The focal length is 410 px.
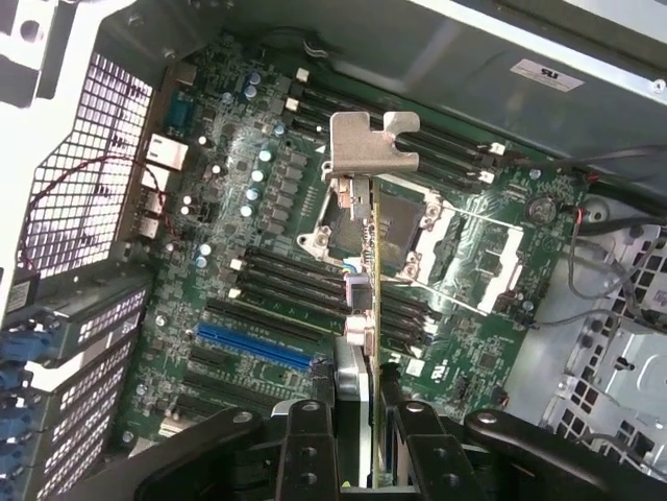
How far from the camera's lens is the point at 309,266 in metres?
0.303

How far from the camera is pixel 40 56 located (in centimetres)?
15.4

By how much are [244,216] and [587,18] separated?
221mm

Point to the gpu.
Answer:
(374, 266)

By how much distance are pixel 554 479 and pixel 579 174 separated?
272 millimetres

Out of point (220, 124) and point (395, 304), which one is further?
point (395, 304)

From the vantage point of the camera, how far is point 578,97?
0.198m

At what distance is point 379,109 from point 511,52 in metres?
0.119

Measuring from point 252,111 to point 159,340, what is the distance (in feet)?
0.602

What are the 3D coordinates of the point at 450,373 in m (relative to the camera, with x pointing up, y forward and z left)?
(-0.093, 0.323, -0.093)

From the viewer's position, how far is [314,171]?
0.295m

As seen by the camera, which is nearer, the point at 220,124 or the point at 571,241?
the point at 220,124

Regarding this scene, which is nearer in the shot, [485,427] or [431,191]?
[485,427]

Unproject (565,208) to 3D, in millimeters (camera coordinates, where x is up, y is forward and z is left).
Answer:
(35, 303, -173)

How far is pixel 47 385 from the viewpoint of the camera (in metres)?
0.203

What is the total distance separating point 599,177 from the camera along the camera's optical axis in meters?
0.299

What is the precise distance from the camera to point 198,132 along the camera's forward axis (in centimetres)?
28.9

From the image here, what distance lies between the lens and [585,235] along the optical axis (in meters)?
0.323
